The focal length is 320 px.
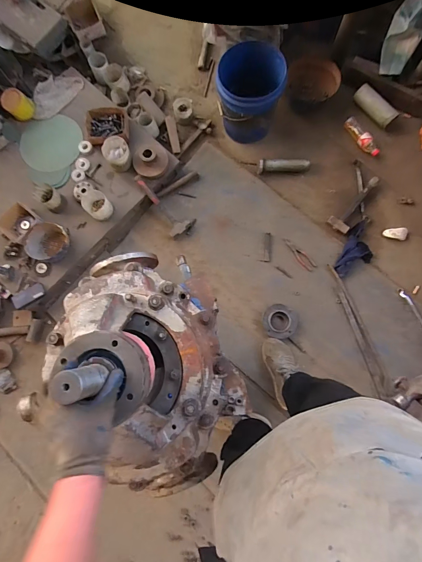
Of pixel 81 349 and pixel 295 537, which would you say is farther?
pixel 81 349

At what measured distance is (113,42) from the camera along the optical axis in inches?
63.47

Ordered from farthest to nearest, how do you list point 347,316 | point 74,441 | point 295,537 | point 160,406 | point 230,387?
point 347,316 → point 230,387 → point 160,406 → point 74,441 → point 295,537

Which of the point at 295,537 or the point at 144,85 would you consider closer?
the point at 295,537

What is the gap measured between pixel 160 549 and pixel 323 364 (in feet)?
3.31

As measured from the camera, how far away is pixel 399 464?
331 millimetres

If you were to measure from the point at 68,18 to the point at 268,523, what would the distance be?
2034mm

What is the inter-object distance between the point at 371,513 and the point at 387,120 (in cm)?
167.2

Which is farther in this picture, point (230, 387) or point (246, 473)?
point (230, 387)

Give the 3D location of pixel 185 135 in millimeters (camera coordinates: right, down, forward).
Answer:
(-128, -728, 1577)

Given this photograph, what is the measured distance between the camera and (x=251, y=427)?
3.770ft

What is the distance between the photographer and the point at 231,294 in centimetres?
141.8

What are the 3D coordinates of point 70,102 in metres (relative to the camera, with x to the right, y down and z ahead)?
(-0.701, -0.892, 1.579)

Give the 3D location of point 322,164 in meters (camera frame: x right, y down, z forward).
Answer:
(0.549, -0.574, 1.552)

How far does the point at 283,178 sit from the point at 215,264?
0.56 m

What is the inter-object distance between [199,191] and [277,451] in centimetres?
125.4

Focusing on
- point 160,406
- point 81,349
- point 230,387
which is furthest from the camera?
point 230,387

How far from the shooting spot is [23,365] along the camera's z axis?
1433 millimetres

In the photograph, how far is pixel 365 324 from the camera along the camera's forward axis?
4.563ft

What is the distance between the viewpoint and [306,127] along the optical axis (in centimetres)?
155.2

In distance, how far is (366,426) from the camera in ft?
1.56

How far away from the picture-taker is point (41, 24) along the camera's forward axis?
1.51 m

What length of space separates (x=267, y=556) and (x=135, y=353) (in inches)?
12.90
